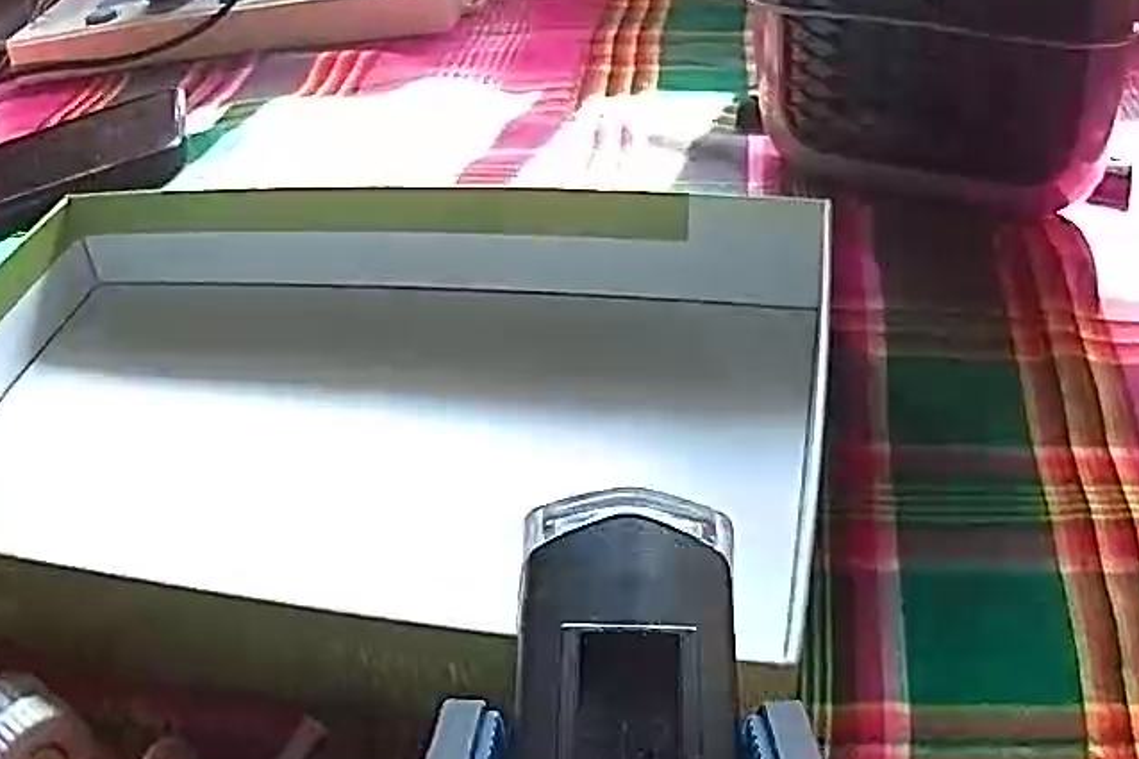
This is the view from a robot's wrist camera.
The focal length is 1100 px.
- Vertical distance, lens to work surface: 181 mm
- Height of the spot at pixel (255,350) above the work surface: 0 mm
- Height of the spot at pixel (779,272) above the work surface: 15 mm
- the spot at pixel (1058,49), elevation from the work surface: 65 mm
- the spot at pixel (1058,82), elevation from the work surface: 55 mm
